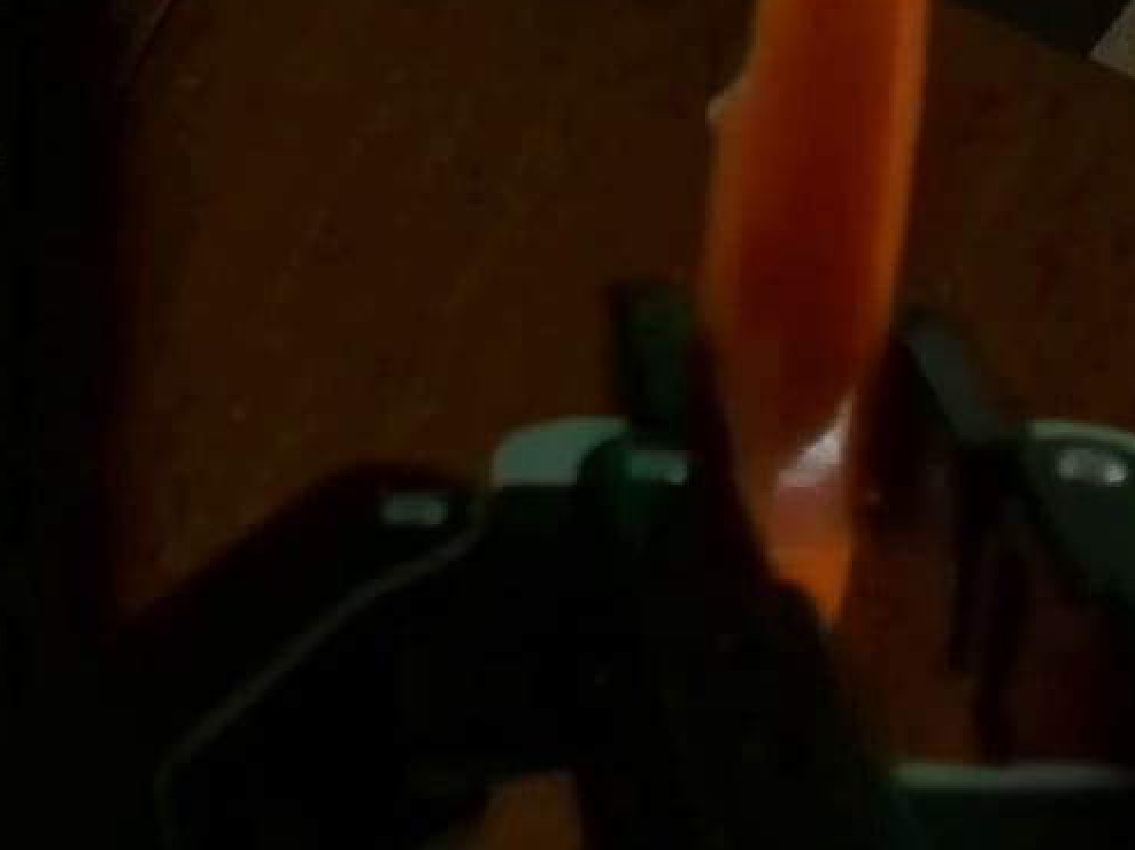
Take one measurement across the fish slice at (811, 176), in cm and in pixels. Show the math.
Physical span ≈ 1.9 cm
Endpoints: (710, 164), (913, 189)
Apparent span = sqrt((913 - 710)^2 + (189 - 164)^2) = 205 px
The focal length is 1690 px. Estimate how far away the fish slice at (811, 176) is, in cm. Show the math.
Depth = focal length * physical span / apparent span = 1690 * 1.9 / 205 = 15.7 cm
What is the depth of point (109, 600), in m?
0.317
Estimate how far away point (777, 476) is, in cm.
15.7
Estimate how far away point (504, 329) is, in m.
0.317
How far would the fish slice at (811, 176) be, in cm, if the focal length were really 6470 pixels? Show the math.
Depth = focal length * physical span / apparent span = 6470 * 1.9 / 205 = 60.0 cm
